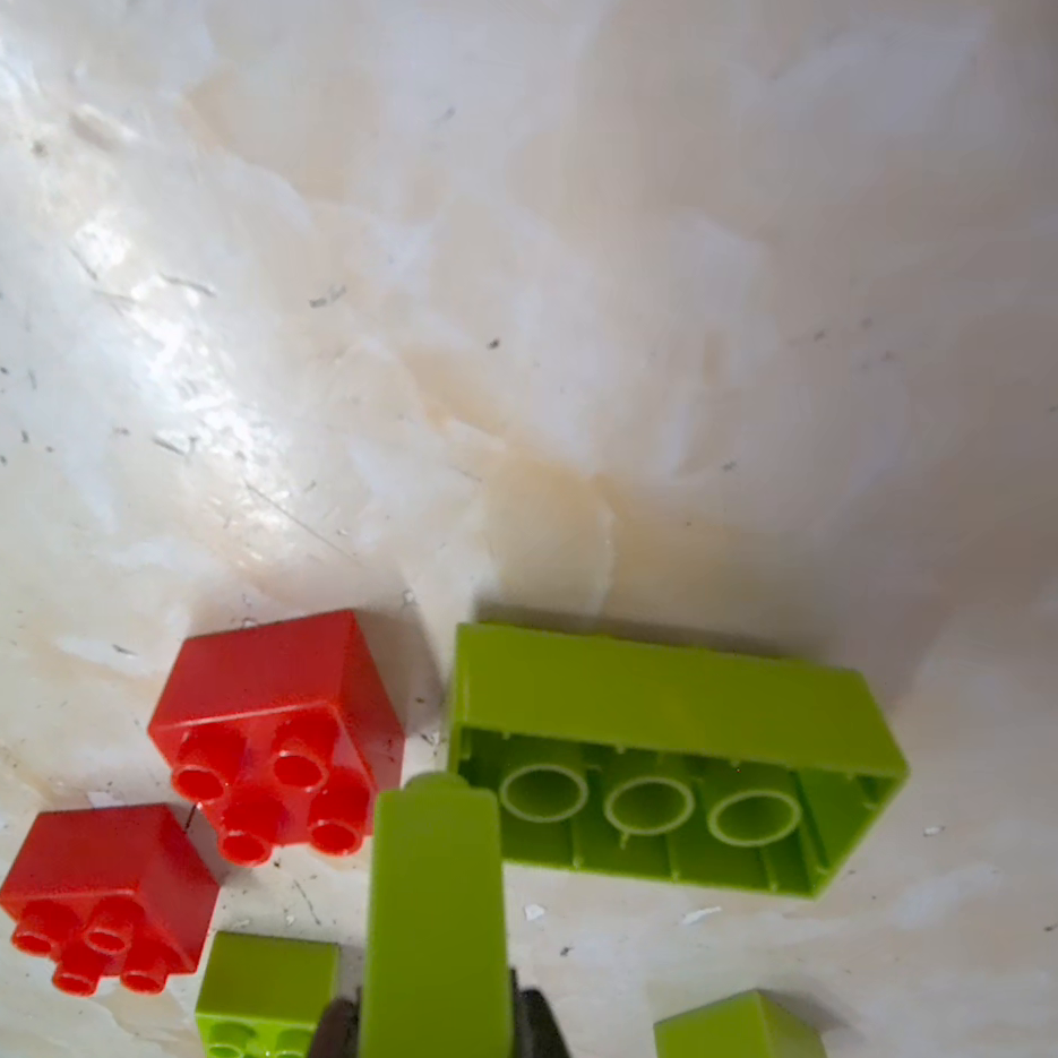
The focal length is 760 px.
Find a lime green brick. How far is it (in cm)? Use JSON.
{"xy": [667, 764], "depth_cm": 11.2}
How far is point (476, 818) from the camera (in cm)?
9.3
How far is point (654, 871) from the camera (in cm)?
12.3
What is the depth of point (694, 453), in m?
0.10
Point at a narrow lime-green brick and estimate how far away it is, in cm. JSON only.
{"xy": [440, 972], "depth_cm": 8.1}
